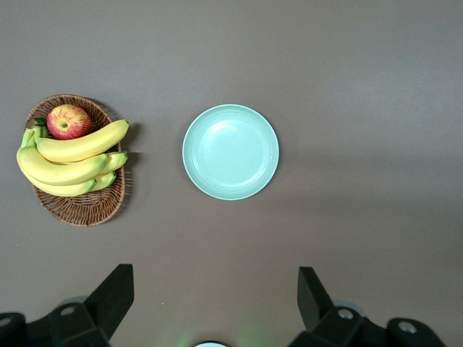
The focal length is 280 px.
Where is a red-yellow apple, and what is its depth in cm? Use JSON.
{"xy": [69, 121], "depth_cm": 52.4}
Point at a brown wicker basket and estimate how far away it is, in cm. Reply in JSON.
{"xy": [87, 210], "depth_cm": 62.3}
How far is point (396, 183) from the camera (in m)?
0.60
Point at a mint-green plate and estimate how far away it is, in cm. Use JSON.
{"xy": [230, 152], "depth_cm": 59.6}
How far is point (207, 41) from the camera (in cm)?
55.7
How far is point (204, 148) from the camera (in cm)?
59.5
